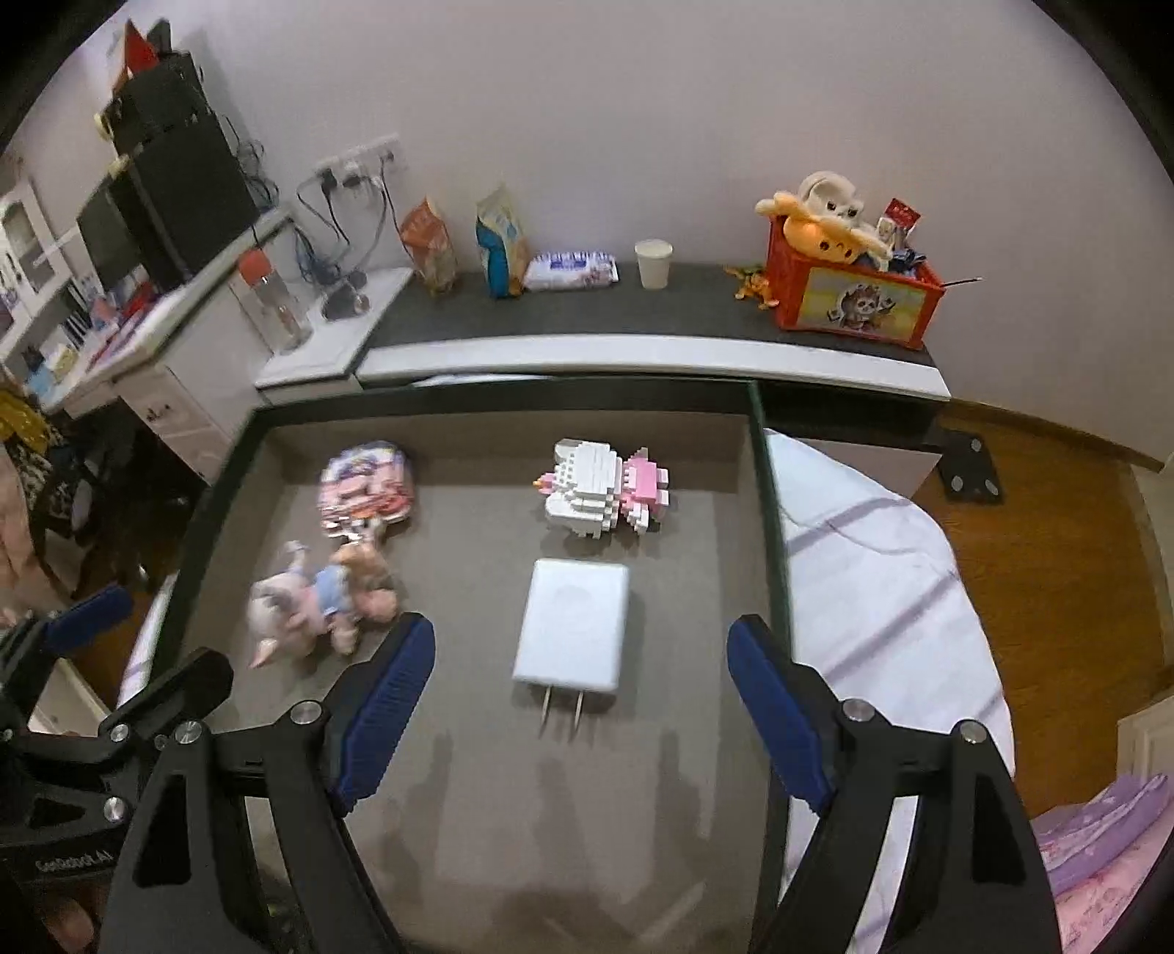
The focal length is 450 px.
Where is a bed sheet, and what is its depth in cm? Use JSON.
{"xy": [881, 588], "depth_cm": 17.5}
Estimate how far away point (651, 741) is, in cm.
15.9
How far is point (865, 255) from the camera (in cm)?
60.4
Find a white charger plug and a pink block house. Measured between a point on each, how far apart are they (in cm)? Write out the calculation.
White charger plug: at (573, 624), depth ~ 16.5 cm
Pink block house: at (365, 489), depth ~ 21.1 cm
Offset in the image plane ~ 11.8 cm
Depth offset = 21.1 - 16.5 = 4.6 cm
Straight-line distance = sqrt(offset in the image plane**2 + depth offset**2) = sqrt(11.8**2 + 4.6**2) = 12.7 cm
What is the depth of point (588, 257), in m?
0.882
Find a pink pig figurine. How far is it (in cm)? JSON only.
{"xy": [316, 602], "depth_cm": 17.7}
